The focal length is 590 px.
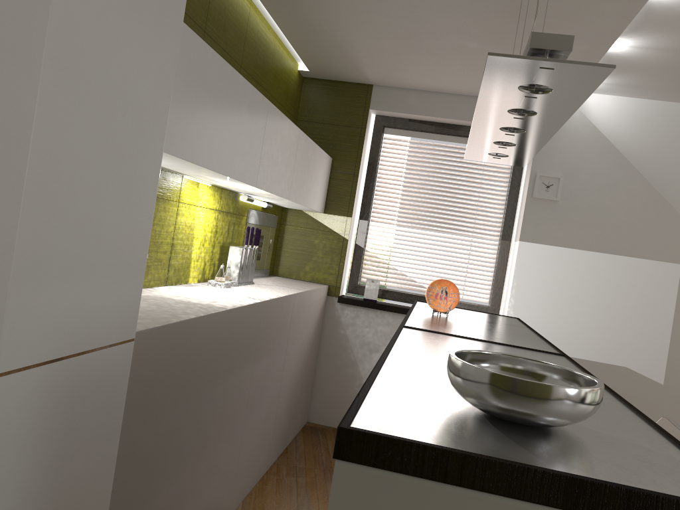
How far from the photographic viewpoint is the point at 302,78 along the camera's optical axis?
4.61 m

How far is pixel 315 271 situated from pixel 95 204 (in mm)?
3257

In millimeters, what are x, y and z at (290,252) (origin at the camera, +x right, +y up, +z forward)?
(-390, 18, 4644)

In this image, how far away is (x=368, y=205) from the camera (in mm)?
4701

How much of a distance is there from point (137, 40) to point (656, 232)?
12.4 ft

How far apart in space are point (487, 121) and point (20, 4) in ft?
5.53

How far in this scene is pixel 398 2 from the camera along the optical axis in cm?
297

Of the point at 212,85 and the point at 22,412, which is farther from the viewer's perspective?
the point at 212,85

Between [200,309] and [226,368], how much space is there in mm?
349

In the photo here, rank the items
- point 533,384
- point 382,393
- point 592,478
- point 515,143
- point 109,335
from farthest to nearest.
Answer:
point 515,143, point 109,335, point 382,393, point 533,384, point 592,478

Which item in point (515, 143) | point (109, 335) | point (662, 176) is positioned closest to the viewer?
point (109, 335)

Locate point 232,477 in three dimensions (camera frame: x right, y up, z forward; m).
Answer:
(-0.52, -1.08, 2.86)

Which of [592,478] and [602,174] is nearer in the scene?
[592,478]

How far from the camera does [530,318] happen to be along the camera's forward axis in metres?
4.23

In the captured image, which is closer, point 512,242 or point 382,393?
point 382,393

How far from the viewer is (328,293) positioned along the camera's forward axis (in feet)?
15.1

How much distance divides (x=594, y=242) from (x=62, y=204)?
3.75 metres

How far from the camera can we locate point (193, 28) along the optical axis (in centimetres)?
271

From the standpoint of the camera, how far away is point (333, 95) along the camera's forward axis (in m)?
4.59

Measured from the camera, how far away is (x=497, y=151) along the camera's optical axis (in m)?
2.85

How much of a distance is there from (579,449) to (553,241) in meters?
3.36

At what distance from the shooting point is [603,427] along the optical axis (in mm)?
1252

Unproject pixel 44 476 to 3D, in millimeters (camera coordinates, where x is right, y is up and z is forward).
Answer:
(-683, -512, 1363)
